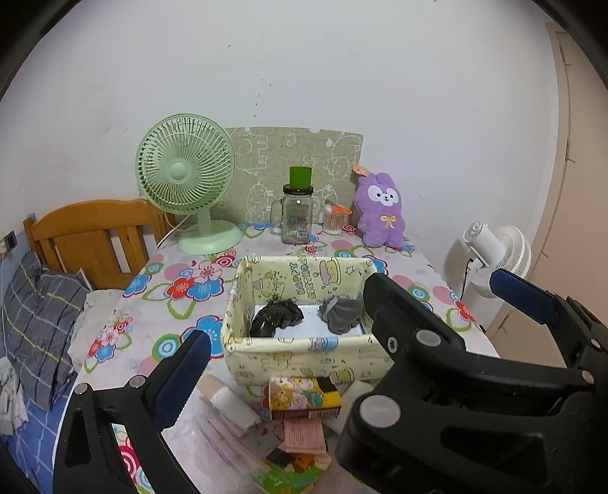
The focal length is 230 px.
- measured depth of the surface at (197, 129): 34.6 cm
- distant one of the white roll at pixel (232, 407), the surface at (269, 164): the surface at (269, 164)
- proximity winner the surface at (328, 174) vs the small printed box at pixel (304, 395): the small printed box at pixel (304, 395)
- range to the surface at (390, 290): 8.3 cm
- range the small printed box at pixel (304, 395) to the white roll at pixel (232, 407): 8.8 cm
- viewer distance to the surface at (139, 281): 41.6 cm
- d(the surface at (139, 281), the surface at (328, 174)): 56.9 cm
- lens-to-surface at (109, 306) distance: 43.8 cm
